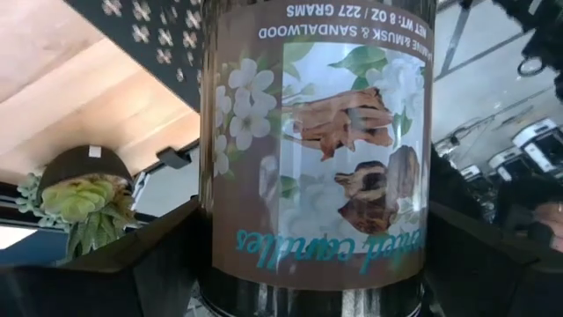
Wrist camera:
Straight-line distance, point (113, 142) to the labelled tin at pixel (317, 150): 0.39 m.
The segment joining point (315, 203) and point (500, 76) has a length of 3.50 m.
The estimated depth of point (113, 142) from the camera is 0.37 m.
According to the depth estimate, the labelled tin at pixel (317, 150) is 0.07 m from the camera.
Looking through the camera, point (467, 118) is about 3.40 m away.
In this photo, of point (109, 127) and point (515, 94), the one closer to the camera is point (109, 127).
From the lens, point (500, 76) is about 2.74 m away.
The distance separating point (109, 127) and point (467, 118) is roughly 3.92 m.
